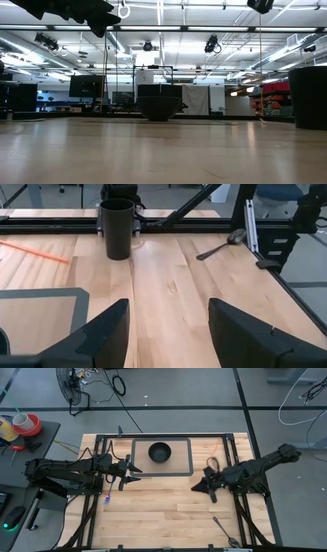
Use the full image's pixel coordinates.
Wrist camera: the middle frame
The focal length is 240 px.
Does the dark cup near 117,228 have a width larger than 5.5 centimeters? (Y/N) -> Y
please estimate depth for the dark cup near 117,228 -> The dark cup near 117,228 appears at a camera distance of 53.0 centimeters.
